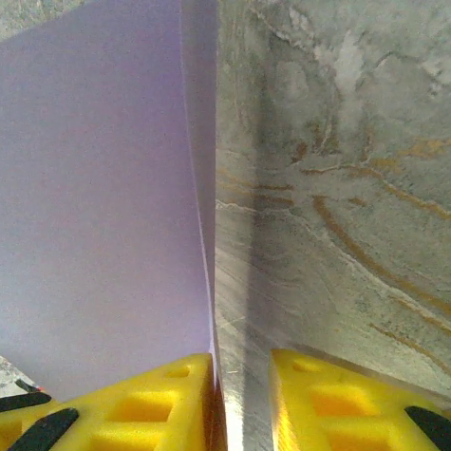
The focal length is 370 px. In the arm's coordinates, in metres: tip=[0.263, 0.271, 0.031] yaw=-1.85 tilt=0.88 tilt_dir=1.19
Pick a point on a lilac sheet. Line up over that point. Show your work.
Lilac sheet: at (75, 190)
Going straight down, the gripper lands at: (286, 341)
Offset right in the picture ≈ -0.060 m
Offset up in the picture ≈ 0.037 m
Picture right, in the arm's axes = (cos(yaw), sin(yaw)) = (cos(-1.85), sin(-1.85)) = (-0.276, -0.961)
Picture up, in the arm's axes = (-sin(yaw), cos(yaw)) = (0.961, -0.276)
Move = offset right · picture right + offset up · picture up = -0.060 · (-0.276, -0.961) + 0.037 · (0.961, -0.276) = (0.052, 0.047) m
New position = tip + move = (0.263, 0.271) + (0.052, 0.047) = (0.315, 0.318) m
Length of the move = √(0.052² + 0.047²) = 0.070 m
Already lined up (within 0.02 m)? 0.070 ≥ 0.02, so no
